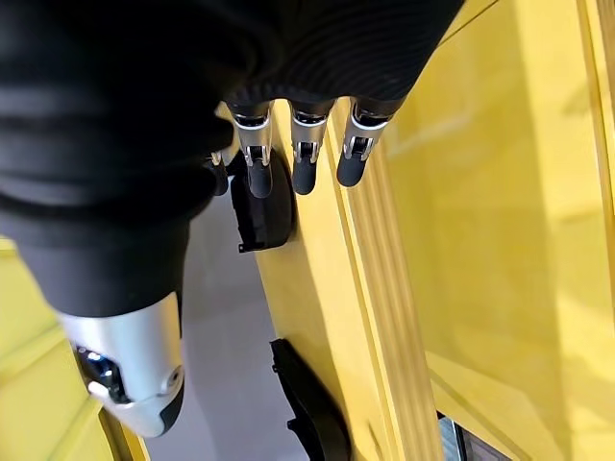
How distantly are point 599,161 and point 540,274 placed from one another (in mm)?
161

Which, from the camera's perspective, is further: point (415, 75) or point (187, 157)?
point (415, 75)

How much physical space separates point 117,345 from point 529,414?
67.2 cm

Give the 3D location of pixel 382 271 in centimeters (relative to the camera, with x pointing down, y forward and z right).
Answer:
(1.9, 21.9, 6.5)

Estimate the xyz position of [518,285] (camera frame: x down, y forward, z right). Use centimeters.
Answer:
(6.0, 44.4, 33.1)

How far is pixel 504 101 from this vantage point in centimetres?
36.9

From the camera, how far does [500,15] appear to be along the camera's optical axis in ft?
1.099

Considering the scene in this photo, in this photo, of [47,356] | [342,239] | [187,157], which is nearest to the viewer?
[187,157]

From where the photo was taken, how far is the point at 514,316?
0.468 metres

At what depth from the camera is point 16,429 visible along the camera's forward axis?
0.351m

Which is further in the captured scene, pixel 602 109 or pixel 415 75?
pixel 602 109

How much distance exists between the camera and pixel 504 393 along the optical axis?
1.783 ft

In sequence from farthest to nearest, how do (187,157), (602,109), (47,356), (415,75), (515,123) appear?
(47,356), (515,123), (602,109), (415,75), (187,157)

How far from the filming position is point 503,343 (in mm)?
506

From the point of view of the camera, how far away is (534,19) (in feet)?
1.006

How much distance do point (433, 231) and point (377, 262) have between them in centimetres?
39.9

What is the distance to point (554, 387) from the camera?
1.460 ft

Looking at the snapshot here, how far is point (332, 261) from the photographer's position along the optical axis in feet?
0.828

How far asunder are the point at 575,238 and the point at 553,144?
0.113 meters

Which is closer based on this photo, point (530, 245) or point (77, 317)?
point (77, 317)

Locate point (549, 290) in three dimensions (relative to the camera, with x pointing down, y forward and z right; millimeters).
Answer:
(61, 405, 343)

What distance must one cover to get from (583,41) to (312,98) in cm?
36.6

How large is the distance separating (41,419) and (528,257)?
2.282 feet
